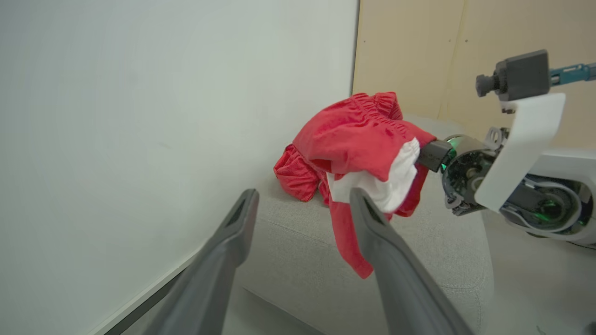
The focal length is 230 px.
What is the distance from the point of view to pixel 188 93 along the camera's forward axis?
606mm

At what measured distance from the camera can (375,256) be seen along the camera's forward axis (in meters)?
0.078

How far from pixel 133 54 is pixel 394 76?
51.46 inches

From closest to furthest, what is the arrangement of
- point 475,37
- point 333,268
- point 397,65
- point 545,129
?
1. point 545,129
2. point 333,268
3. point 475,37
4. point 397,65

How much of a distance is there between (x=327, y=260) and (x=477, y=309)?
9.57 inches

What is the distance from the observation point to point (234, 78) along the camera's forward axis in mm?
723

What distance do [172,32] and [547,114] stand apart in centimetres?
68.0

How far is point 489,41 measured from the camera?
105.8 cm

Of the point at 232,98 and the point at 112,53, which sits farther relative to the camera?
the point at 232,98

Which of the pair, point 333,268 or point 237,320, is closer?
point 333,268

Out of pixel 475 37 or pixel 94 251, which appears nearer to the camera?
pixel 94 251

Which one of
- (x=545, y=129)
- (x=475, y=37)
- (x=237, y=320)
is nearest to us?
(x=545, y=129)

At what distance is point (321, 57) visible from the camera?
114.6 centimetres

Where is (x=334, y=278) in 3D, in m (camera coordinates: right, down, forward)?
(0.065, 0.183, 0.411)

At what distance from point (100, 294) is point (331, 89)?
1.325 metres

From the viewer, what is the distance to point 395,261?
0.069m

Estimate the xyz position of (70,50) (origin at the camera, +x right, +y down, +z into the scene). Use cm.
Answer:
(-41.4, -23.3, 38.3)

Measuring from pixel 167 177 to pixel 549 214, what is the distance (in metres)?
0.705

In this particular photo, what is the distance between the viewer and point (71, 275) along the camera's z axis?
46.1cm

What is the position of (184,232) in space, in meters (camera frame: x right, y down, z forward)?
(-0.354, 0.169, 0.697)

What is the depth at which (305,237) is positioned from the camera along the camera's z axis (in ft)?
1.465

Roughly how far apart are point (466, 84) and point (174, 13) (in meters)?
1.362

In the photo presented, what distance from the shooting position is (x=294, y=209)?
1.611ft
